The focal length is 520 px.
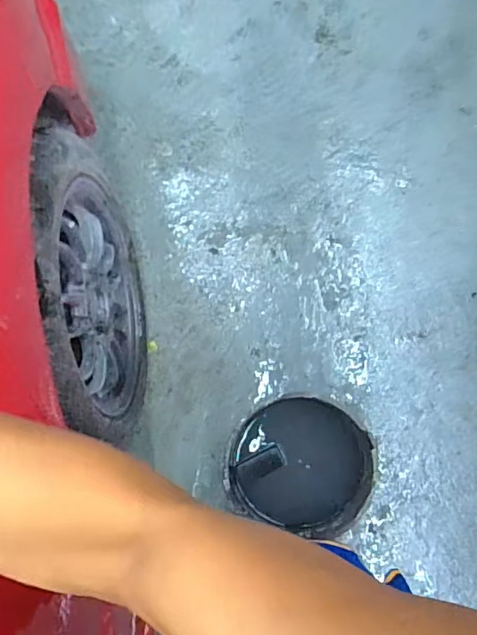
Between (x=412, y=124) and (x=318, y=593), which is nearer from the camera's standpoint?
(x=318, y=593)

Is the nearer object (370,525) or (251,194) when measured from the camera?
(370,525)

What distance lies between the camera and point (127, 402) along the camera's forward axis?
3.621 ft

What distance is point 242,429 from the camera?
1012 millimetres

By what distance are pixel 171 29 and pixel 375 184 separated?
0.632m

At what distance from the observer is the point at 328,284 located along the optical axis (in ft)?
4.297

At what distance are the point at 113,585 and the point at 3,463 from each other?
9.1cm

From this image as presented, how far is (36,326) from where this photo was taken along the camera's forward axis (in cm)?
66.8

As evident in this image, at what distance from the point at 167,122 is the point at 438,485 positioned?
1147mm

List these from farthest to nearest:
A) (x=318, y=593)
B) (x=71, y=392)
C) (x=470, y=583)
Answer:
(x=470, y=583)
(x=71, y=392)
(x=318, y=593)

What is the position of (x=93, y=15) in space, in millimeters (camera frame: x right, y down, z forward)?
(-345, -726, 1442)

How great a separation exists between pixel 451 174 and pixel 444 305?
0.333 metres

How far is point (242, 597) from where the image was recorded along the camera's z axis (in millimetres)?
221

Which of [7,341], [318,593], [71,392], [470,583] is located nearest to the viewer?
[318,593]

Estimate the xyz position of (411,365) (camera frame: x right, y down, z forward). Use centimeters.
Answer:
(44.1, 12.3, 127.6)

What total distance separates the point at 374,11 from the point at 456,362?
926mm

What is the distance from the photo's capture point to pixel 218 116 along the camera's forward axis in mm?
1395

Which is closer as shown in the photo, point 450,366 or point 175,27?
point 450,366

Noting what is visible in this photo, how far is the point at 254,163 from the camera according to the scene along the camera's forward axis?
4.508ft

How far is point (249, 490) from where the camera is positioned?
3.386ft

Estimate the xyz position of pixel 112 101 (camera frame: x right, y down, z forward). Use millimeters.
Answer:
(-302, -521, 1417)

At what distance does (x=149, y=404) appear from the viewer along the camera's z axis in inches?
51.30

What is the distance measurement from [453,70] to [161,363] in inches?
42.32
